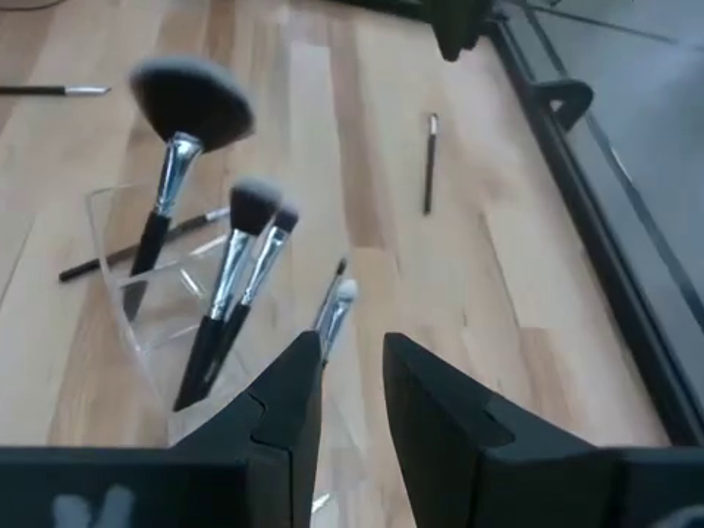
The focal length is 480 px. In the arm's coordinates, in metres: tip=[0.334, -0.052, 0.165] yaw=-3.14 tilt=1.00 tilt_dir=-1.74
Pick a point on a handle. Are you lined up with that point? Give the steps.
Handle: pixel (211, 327)
Going straight down, the gripper lands at: (239, 492)
Offset right in the picture ≈ -0.028 m
Offset up in the picture ≈ 0.063 m
Picture right, in the arm's axes = (cos(yaw), sin(yaw)) = (cos(-3.14), sin(-3.14)) = (-1.000, -0.002)
Picture up, in the arm's axes = (-sin(yaw), cos(yaw)) = (0.002, -1.000)
Move = offset right · picture right + offset up · picture up = -0.028 · (-1.000, -0.002) + 0.063 · (0.002, -1.000) = (0.028, -0.063) m
Goal = tip + move = (0.334, -0.052) + (0.028, -0.063) = (0.362, -0.115) m
Distance to move = √(0.028² + (-0.063)²) = 0.069 m
Lined up (within 0.02 m)? 0.069 ≥ 0.02, so no
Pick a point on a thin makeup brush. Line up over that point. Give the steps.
Thin makeup brush: pixel (254, 195)
Going straight down, the gripper lands at: (239, 492)
Offset right in the picture ≈ -0.018 m (measured in the arm's xy plane; from this camera angle, the point appears right of the landing spot)
Offset up in the picture ≈ 0.110 m
Picture right, in the arm's axes = (cos(yaw), sin(yaw)) = (cos(-3.14), sin(-3.14)) = (-1.000, -0.002)
Picture up, in the arm's axes = (-sin(yaw), cos(yaw)) = (0.002, -1.000)
Move = offset right · picture right + offset up · picture up = -0.018 · (-1.000, -0.002) + 0.110 · (0.002, -1.000) = (0.018, -0.110) m
Goal = tip + move = (0.334, -0.052) + (0.018, -0.110) = (0.352, -0.162) m
Distance to move = √(0.018² + (-0.110)²) = 0.111 m
Lined up before moving (within 0.02 m)? 0.111 ≥ 0.02, so no
